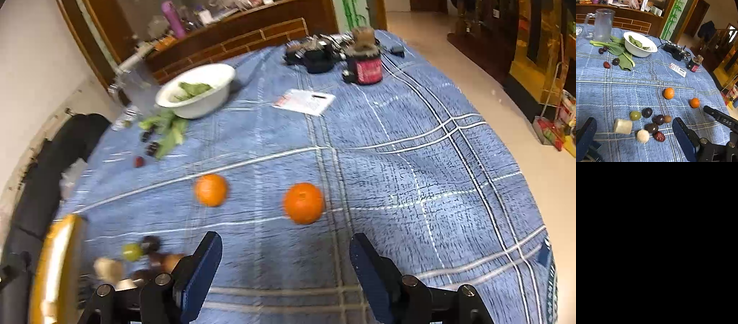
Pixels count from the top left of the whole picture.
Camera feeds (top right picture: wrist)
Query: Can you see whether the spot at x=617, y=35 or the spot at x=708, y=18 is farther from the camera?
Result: the spot at x=708, y=18
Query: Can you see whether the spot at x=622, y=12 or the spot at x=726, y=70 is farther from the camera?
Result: the spot at x=726, y=70
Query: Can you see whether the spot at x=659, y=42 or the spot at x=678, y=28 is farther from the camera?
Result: the spot at x=678, y=28
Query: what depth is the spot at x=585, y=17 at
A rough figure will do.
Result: ~76 centimetres
